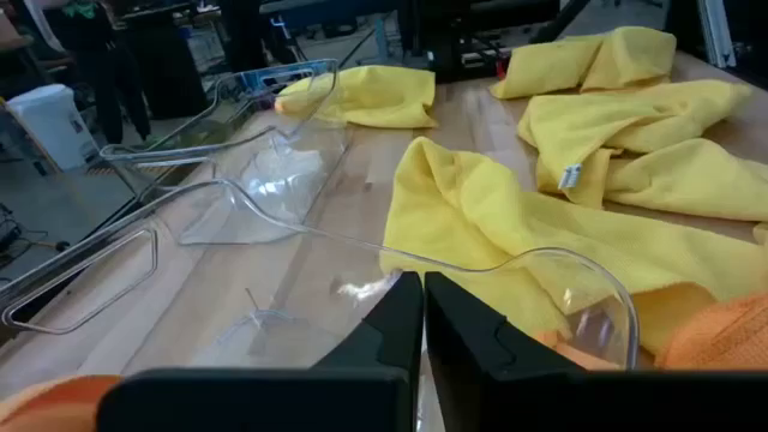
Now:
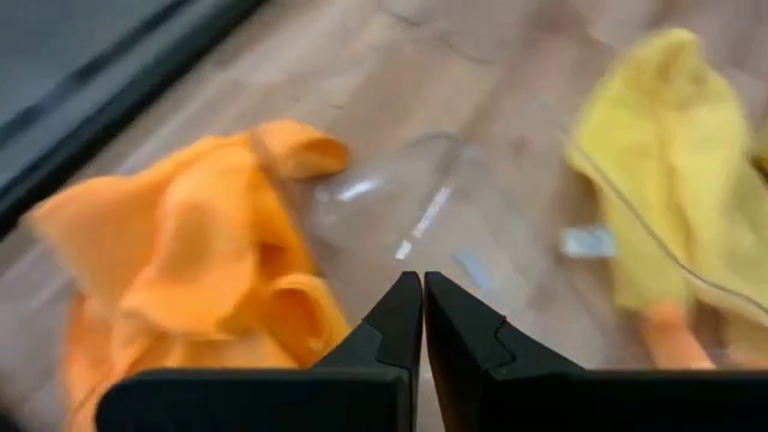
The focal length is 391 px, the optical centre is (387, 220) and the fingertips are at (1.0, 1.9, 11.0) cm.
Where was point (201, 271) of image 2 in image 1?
out of view
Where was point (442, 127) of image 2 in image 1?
[248, 313]
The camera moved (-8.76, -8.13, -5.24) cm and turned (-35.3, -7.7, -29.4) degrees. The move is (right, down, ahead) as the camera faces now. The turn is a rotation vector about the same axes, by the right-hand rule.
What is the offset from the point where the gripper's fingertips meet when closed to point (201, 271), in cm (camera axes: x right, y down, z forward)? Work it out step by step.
In image 1: out of view, so can't triangulate
Depth ≈ 22.7 cm
Right of the camera = (x - centre x) × depth / focal length = (201 - 387) × 22.7 / 391 = -10.8 cm
Down from the camera = (y - centre y) × depth / focal length = (271 - 220) × 22.7 / 391 = 3.0 cm
Offset = (right, down, depth) - fingertips = (-10.8, 3.0, 22.7) - (1.0, 1.9, 11.0) = (-11.8, 1.1, 11.7) cm
Would closing now pinch that exact spot? no
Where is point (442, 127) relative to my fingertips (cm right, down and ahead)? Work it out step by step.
In image 1: (248, 313)
Lens distortion: small
Corrected for the turn = (248, 313) rotated by (35.3, 7.7, 29.4) degrees = (329, 0)
Shift in y = 0 - 127 = -127 px
Pixels from centre = 0 - 220 = -220 px
Depth = (focal length × move down - pixels from centre × move ahead) / shift = (391 × (-8.13) - (-220) × (-5.24)) / (-127) = (-3178.83 - 1152.8) / (-127) = -4331.63 / (-127) = 34.1 cm
Right of the camera = (x - centre x) × depth / focal length = (442 - 387) × 34.1 / 391 = 4.8 cm
Down from the camera = (y - centre y) × depth / focal length = (127 - 220) × 34.1 / 391 = -8.1 cm
Offset = (right, down, depth) - fingertips = (4.8, -8.1, 34.1) - (1.0, 1.9, 11.0) = (3.8, -10.0, 23.1) cm
Would closing now pinch that exact spot? no
